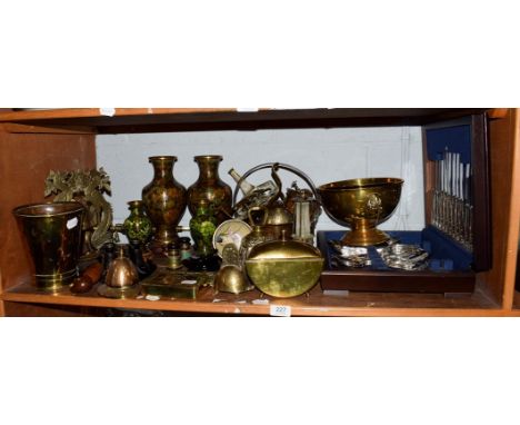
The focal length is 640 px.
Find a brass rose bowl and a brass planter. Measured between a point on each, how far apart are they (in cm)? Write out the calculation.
Brass rose bowl: at (361, 207), depth ≈ 166.2 cm
Brass planter: at (52, 240), depth ≈ 163.2 cm
Gap in the image plane ≈ 79.3 cm
Depth gap = 166.2 - 163.2 = 3.0 cm
Total distance = sqrt(gap in the image plane^2 + depth gap^2) = sqrt(79.3^2 + 3.0^2) = 79.4 cm
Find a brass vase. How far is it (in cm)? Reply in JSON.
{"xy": [165, 200], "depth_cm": 190.0}
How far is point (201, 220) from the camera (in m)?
1.802
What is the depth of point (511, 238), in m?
1.407
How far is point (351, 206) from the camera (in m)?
1.667
